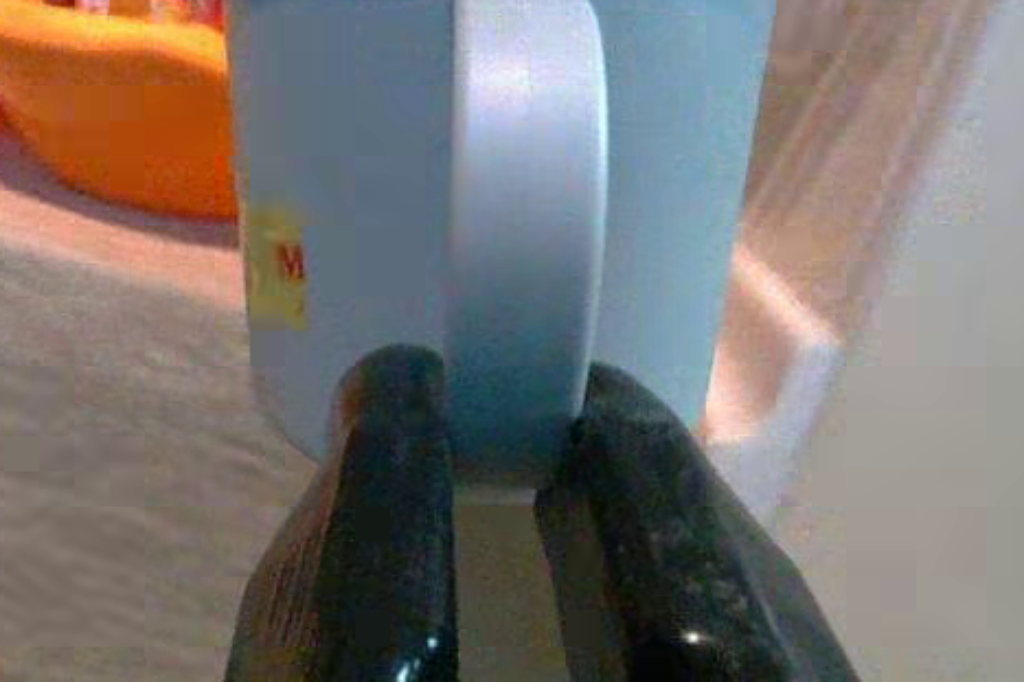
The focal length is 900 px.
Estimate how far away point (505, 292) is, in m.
0.08
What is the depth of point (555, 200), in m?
0.08
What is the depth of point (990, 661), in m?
0.24
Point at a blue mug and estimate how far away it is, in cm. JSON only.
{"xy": [470, 134], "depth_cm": 8.2}
